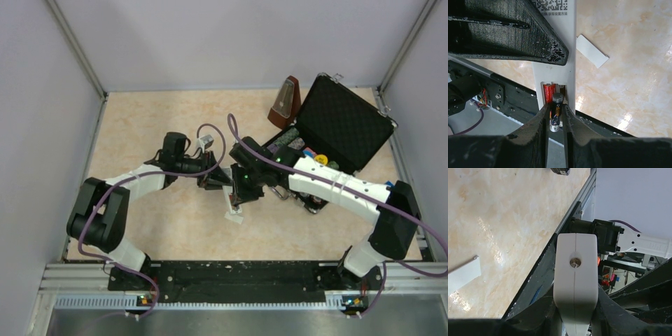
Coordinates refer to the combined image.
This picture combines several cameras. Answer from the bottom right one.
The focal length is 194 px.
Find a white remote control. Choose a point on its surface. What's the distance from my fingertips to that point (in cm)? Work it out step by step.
Where the fingertips would meet: at (576, 286), depth ≈ 14.9 cm
White remote control: at (575, 272), depth ≈ 9.0 cm
Forward = object depth - fingertip depth = 9.0 - 14.9 = -5.9 cm
Right of the fingertips ≈ 0.0 cm
Down from the fingertips ≈ -1.4 cm
Distance = √(forward² + right² + down²) = √((-5.9)² + 0.0² + (-1.4)²) = 6.1 cm
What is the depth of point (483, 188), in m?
0.219
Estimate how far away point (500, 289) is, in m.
0.303
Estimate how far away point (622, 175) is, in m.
0.716
